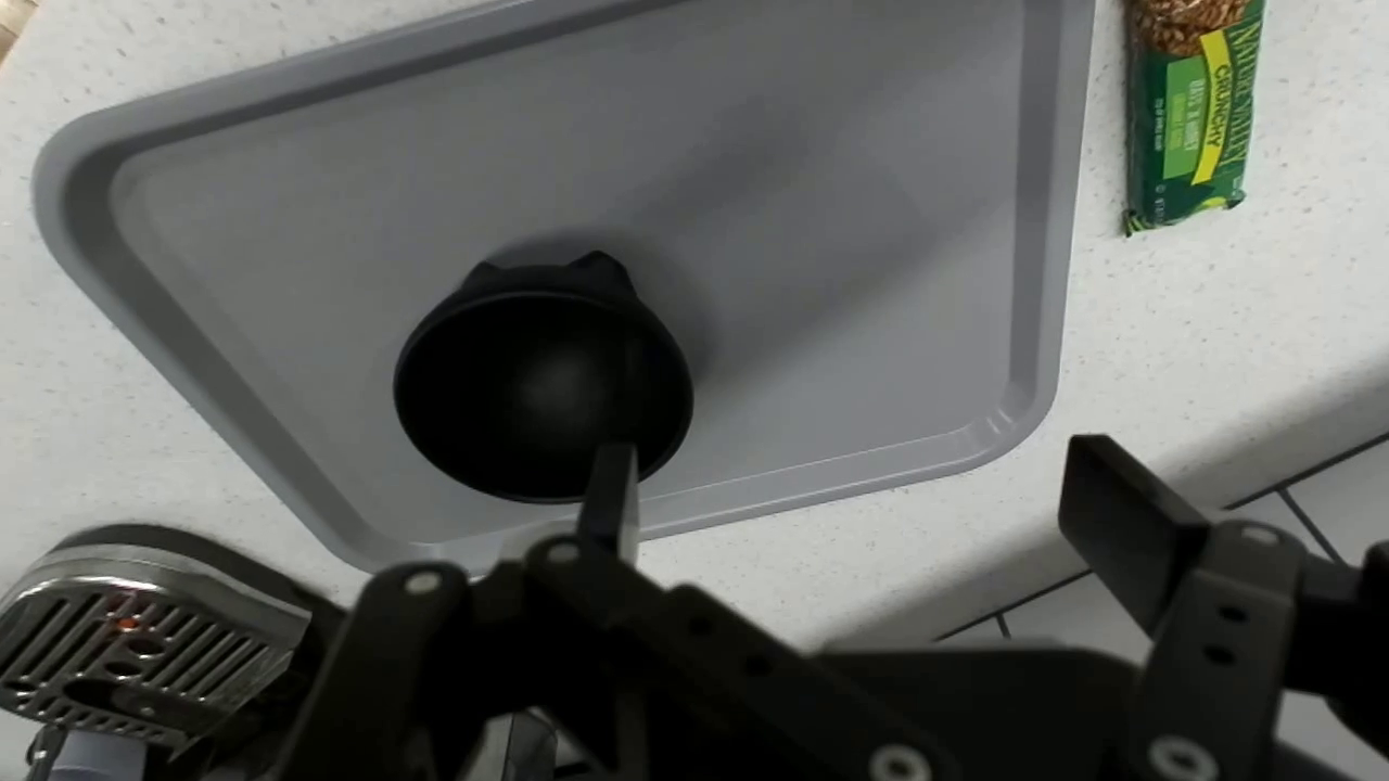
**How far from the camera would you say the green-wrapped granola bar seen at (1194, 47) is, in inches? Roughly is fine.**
12 inches

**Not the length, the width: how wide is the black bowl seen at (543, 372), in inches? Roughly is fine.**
5 inches

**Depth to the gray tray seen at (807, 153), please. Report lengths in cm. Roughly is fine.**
33 centimetres

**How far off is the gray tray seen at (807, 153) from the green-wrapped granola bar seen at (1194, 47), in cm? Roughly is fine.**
15 centimetres

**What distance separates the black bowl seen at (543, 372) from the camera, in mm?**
345 millimetres

